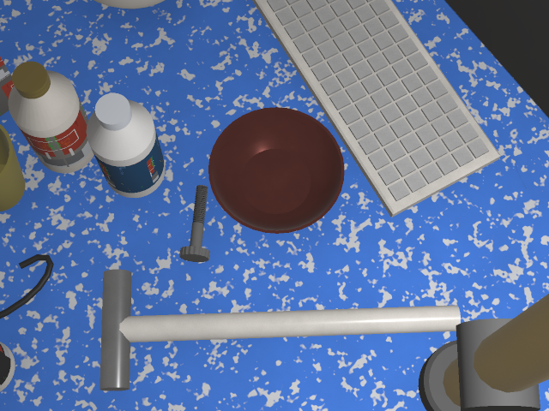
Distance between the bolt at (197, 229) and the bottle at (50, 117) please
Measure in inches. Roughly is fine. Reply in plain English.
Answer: They're about 7 inches apart.
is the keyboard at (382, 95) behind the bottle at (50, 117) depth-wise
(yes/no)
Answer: Yes
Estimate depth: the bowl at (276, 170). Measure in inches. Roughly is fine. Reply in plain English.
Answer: The bowl at (276, 170) sits about 34 inches away.
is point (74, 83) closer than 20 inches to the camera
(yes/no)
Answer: No
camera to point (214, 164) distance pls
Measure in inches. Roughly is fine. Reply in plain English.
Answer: I'd estimate 33 inches.
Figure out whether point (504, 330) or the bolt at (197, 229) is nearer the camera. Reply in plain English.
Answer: The nearer one is point (504, 330).
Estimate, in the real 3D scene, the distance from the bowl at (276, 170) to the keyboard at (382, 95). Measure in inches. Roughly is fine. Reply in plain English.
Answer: Best guess: 5 inches.
